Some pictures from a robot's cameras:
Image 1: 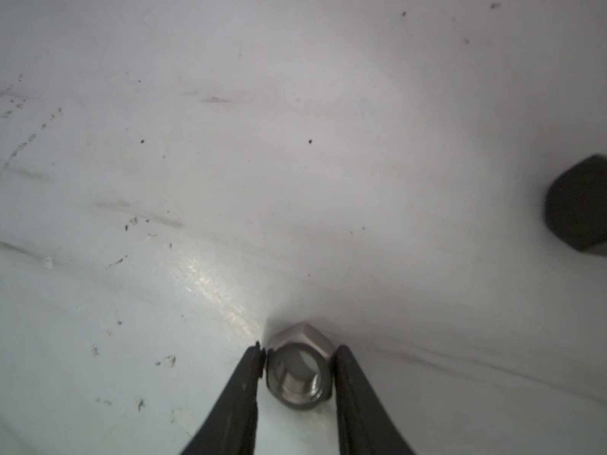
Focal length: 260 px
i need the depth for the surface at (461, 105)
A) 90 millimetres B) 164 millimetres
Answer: A) 90 millimetres
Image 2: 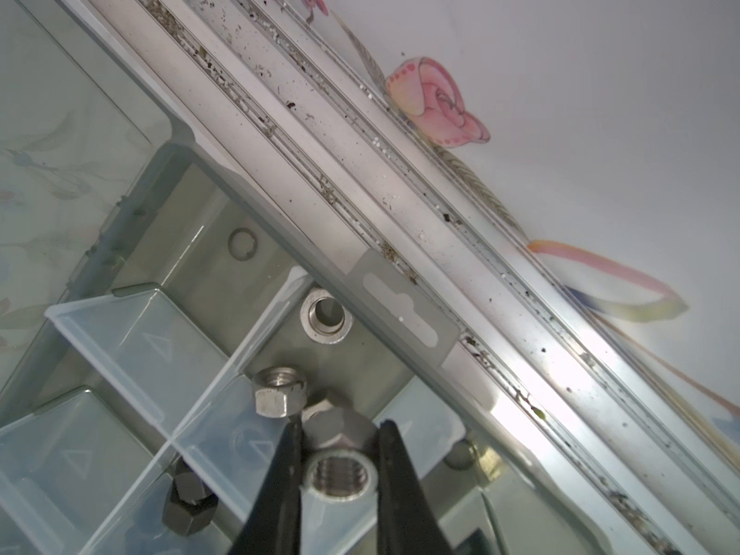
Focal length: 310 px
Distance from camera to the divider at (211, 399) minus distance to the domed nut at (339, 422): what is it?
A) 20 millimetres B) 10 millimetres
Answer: A) 20 millimetres
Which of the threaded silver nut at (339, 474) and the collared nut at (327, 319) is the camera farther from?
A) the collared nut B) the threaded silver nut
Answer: A) the collared nut
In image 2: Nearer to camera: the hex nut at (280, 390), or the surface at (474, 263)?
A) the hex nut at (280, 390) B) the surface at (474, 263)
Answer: A) the hex nut at (280, 390)
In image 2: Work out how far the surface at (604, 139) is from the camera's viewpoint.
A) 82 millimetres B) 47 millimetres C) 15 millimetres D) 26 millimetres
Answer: A) 82 millimetres
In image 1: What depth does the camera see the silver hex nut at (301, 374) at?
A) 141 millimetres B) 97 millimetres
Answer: B) 97 millimetres
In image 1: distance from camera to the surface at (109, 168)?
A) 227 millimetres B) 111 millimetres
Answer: B) 111 millimetres
